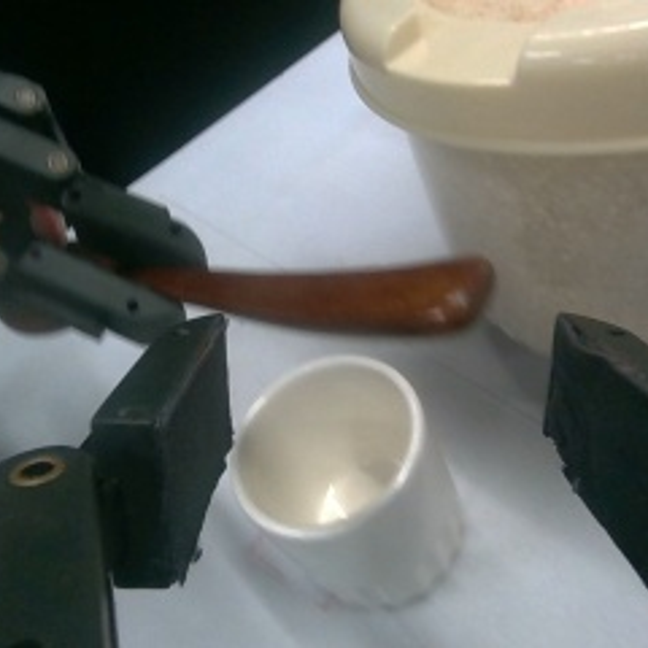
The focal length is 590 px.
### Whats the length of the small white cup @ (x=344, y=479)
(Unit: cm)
It's 8.6 centimeters long.

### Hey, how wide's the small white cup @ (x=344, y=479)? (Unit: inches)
2.2 inches

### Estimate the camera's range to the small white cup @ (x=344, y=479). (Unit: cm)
It's about 23.0 centimeters away.

